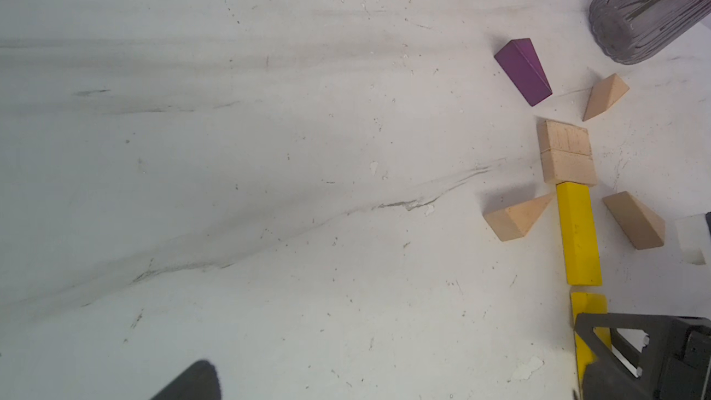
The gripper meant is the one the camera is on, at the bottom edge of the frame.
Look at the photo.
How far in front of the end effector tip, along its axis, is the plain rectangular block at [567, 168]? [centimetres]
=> Close to 25.7 cm.
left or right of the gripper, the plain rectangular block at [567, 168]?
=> Right, that's it.
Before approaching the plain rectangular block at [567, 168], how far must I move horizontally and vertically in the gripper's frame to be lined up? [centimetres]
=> Move 15.7 cm right and 6.7 cm down.
